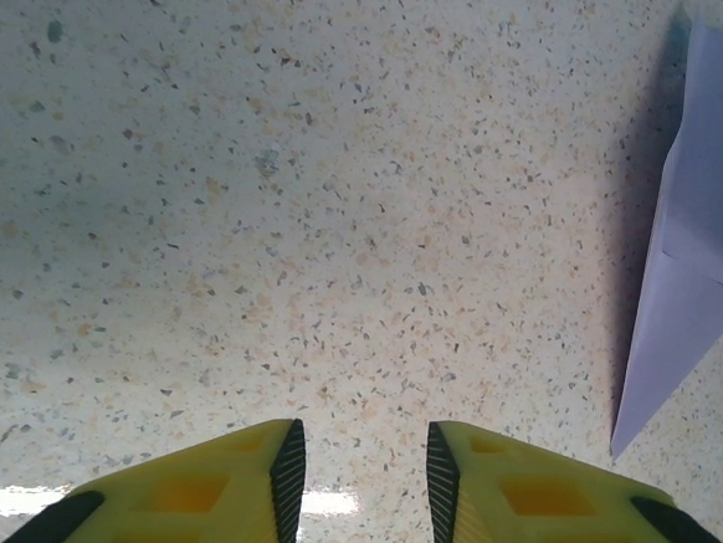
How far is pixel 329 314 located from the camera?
166mm

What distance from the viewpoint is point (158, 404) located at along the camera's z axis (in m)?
0.144

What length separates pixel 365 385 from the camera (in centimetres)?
17.5

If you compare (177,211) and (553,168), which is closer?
(177,211)

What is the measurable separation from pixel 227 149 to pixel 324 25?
0.170ft

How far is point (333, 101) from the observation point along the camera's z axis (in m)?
0.158

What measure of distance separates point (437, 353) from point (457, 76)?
0.344ft

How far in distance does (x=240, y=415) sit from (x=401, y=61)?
13.2 centimetres

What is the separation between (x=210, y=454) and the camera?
0.075m

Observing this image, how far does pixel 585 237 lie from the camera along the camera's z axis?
21.8 cm

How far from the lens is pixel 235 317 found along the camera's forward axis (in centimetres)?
15.2

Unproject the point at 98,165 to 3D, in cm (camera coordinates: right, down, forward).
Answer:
(-7.2, -2.9, 13.1)

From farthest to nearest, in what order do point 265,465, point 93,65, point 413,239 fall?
1. point 413,239
2. point 93,65
3. point 265,465

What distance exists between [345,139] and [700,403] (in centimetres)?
25.7

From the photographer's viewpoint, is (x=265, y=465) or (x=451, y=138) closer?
(x=265, y=465)

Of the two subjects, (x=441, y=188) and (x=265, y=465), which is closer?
(x=265, y=465)

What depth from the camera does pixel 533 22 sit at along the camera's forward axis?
0.191 m

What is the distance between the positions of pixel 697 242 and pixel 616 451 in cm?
11.4

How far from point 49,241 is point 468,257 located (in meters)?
0.140

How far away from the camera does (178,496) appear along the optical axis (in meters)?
0.070

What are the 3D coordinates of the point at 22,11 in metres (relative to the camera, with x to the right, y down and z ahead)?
(-0.085, -0.065, 0.120)

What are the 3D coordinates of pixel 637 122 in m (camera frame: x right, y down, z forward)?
(0.130, -0.070, 0.225)

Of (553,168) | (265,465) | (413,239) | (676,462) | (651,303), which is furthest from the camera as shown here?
(676,462)
